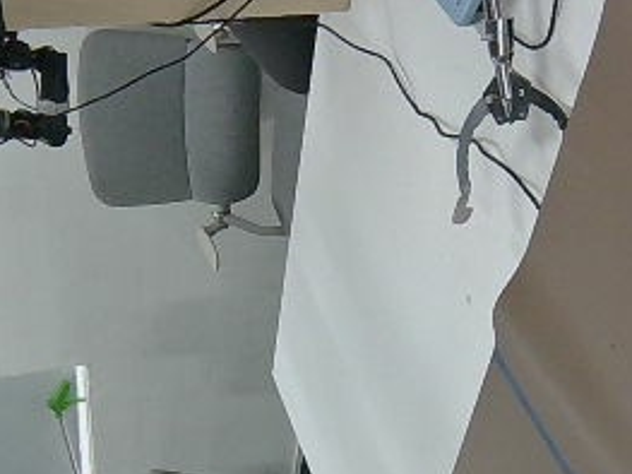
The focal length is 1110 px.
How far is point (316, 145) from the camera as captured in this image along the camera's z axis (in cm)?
151.0

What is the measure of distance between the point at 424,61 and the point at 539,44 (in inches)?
9.20

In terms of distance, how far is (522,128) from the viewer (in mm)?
974

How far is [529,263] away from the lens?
2.574ft

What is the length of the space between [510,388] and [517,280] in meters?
0.089

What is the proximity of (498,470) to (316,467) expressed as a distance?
2.793 ft

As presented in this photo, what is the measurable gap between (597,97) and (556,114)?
224 mm

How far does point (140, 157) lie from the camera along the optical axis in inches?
108.34

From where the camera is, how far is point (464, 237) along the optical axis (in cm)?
111.7

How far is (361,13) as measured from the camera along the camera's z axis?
1.299m

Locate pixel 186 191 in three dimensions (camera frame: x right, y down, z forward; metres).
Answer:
(-0.328, -0.113, 2.844)

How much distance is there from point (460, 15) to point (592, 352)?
402 mm

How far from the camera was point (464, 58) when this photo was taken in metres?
1.072

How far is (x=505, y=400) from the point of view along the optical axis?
845 millimetres

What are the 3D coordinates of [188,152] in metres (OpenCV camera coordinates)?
(-0.313, -0.205, 2.777)

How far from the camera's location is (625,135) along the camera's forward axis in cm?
66.4

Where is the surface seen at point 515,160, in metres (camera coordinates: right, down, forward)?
(0.178, -0.068, 0.999)
